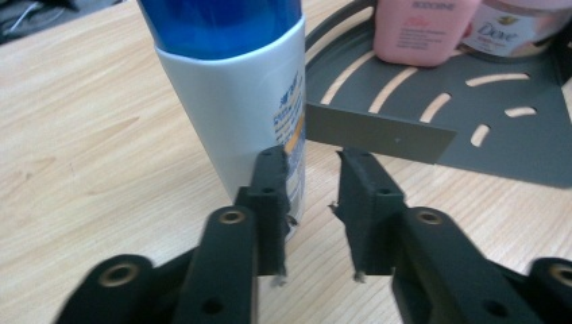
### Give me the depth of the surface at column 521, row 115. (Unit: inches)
The surface at column 521, row 115 sits about 9.2 in away.

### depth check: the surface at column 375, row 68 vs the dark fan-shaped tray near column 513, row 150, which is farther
The surface at column 375, row 68, by depth.

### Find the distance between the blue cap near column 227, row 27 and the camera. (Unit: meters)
About 0.081 m.

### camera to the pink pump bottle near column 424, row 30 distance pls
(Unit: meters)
0.232 m, roughly.

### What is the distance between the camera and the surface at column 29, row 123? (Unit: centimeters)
Its depth is about 25.9 cm.

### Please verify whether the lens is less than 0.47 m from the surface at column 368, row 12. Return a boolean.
true

